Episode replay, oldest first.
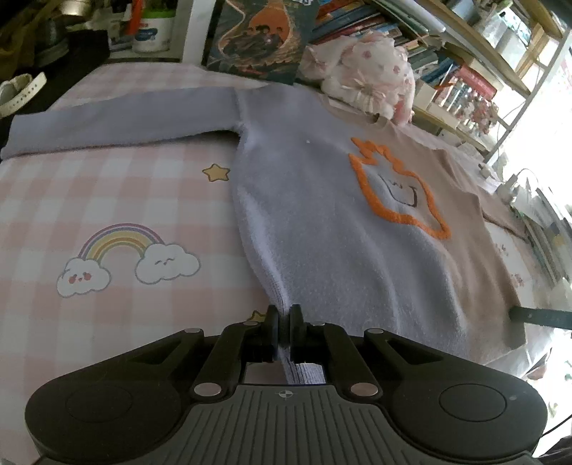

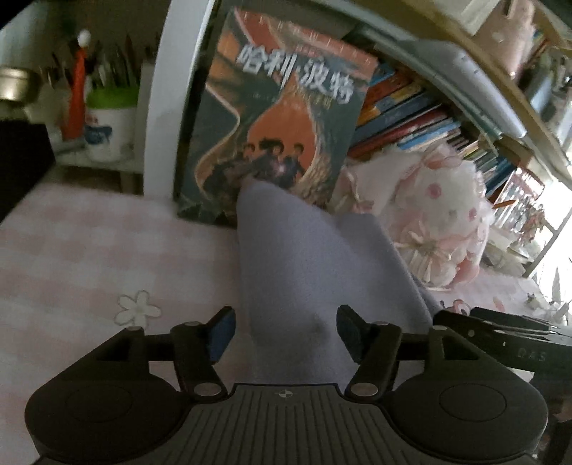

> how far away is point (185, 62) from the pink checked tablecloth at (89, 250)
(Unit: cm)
Approx. 20.0cm.
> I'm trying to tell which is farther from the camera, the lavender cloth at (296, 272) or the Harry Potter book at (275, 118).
The Harry Potter book.
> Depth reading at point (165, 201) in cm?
Approx. 28.7cm.
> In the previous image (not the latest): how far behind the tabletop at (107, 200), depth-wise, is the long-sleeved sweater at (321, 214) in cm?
Approx. 5.5cm.
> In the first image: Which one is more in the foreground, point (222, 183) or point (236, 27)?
Point (222, 183).
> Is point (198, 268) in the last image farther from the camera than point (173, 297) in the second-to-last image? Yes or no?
Yes.
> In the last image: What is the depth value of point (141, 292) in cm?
Approx. 19.3cm.
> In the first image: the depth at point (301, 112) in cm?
Approx. 34.4cm.
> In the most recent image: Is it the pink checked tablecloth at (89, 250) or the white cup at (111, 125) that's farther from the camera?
The white cup.
